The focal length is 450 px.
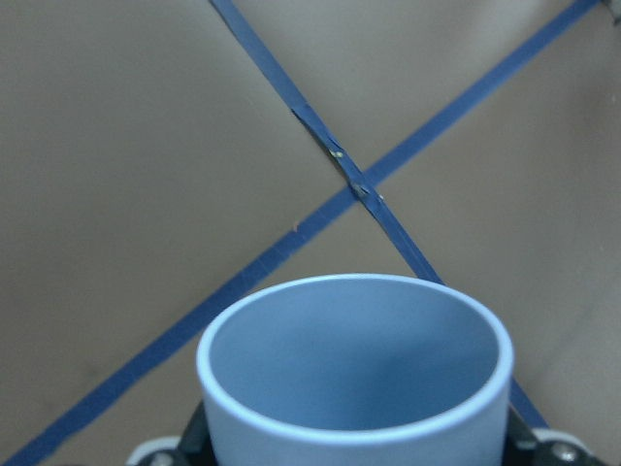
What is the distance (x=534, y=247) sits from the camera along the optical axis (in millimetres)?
259

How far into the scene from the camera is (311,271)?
0.705 feet

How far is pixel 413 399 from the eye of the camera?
165 millimetres

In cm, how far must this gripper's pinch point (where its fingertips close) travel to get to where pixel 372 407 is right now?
2.1

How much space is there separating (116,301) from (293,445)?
0.127 meters

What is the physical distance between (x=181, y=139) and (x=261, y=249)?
0.199 feet

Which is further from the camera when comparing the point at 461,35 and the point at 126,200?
the point at 461,35

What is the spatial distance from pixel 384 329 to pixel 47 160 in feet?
0.500

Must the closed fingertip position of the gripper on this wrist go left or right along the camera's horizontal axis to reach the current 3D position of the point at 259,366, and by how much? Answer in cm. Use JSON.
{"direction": "left", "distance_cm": 3.0}

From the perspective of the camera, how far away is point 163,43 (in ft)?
0.656

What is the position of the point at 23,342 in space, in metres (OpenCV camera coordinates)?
(-0.115, 0.043, 0.178)

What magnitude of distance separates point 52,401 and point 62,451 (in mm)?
21

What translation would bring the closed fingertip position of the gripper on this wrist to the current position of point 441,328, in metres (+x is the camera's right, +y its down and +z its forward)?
(0.038, -0.021, 0.014)

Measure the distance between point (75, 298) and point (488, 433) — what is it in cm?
16.1

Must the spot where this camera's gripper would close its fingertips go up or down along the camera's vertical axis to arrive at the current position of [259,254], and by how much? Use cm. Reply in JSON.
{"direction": "up", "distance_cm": 4.8}

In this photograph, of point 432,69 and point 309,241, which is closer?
point 309,241

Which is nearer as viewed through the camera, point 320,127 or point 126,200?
point 126,200

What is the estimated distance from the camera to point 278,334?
17.4 cm

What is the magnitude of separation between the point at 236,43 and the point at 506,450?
7.59 inches

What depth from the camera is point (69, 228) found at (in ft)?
0.609

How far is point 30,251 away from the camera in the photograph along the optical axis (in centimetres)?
18.1

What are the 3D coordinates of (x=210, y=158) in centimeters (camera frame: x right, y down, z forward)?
(-4.6, -3.3, 20.3)

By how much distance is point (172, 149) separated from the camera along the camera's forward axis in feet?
0.652

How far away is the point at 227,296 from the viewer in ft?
0.660

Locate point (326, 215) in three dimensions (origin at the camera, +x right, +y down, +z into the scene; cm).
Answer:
(0.7, -0.9, 21.8)

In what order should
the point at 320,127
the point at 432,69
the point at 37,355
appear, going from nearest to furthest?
the point at 37,355 < the point at 320,127 < the point at 432,69

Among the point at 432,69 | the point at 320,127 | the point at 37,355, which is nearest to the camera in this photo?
the point at 37,355
